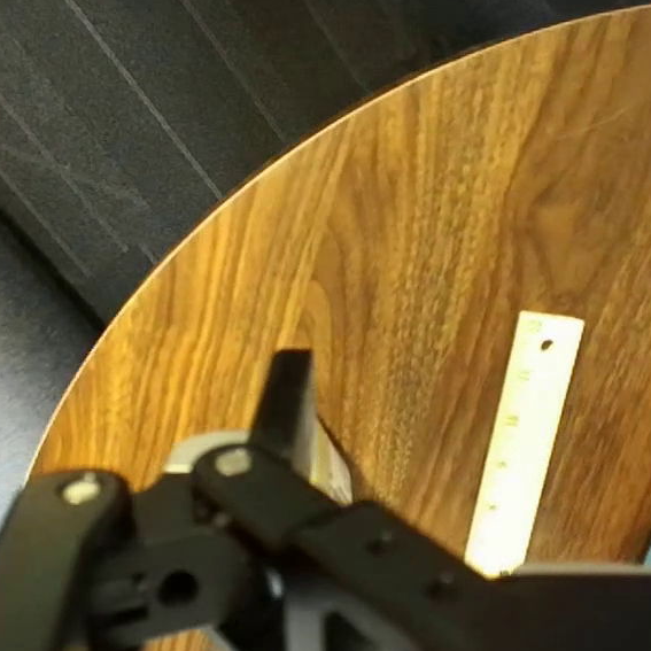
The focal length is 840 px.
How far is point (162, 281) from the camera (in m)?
0.383
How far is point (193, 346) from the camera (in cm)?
39.5
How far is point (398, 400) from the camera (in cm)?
41.3
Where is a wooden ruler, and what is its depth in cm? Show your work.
Location: (549, 333)
Edge pixels: (491, 437), (551, 451)
Size in pixels = √((551 − 491)² + (451 − 437)²) = 62 px
True size ≈ 3.1 cm
Distance = focal length × true size / size in pixels = 840 × 3.1 / 62 = 42.0 cm
